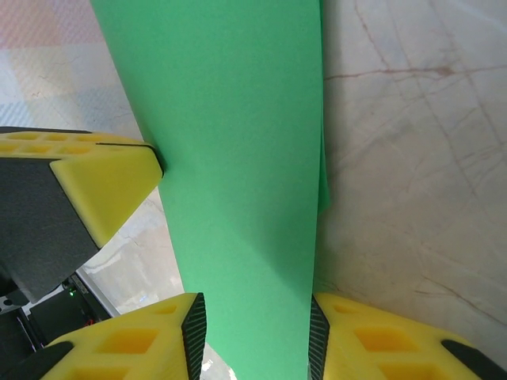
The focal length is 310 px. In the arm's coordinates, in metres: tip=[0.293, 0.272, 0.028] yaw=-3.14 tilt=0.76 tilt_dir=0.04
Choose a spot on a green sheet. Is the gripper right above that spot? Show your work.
Green sheet: pixel (220, 75)
Going straight down, the gripper lands at: (287, 280)
Error right in the image ≈ -0.025 m
Error up in the image ≈ 0.063 m
Image right, in the arm's axes = (cos(yaw), sin(yaw)) = (cos(-3.14), sin(-3.14)) = (-1.000, -0.002)
Image up, in the arm's axes = (-sin(yaw), cos(yaw)) = (0.002, -1.000)
Move = error right × image right + error up × image up = -0.025 × (-1.000, -0.002) + 0.063 × (0.002, -1.000) = (0.025, -0.063) m
Goal = tip + move = (0.293, 0.272) + (0.025, -0.063) = (0.318, 0.209) m
Length of the move = √(0.025² + (-0.063)²) = 0.068 m
Lined up (within 0.02 m)? 0.068 ≥ 0.02, so no
